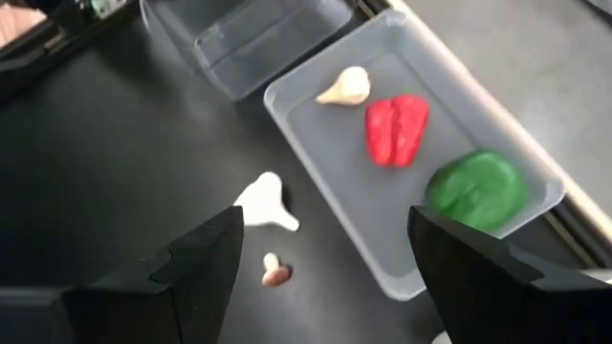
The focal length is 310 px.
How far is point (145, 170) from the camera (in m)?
0.422
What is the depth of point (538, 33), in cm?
125.4
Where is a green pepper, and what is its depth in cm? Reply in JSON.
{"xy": [477, 190], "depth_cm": 27.8}
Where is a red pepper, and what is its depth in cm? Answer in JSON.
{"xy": [398, 129], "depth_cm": 31.5}
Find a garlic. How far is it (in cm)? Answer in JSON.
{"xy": [346, 88], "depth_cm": 36.3}
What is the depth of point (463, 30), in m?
1.309
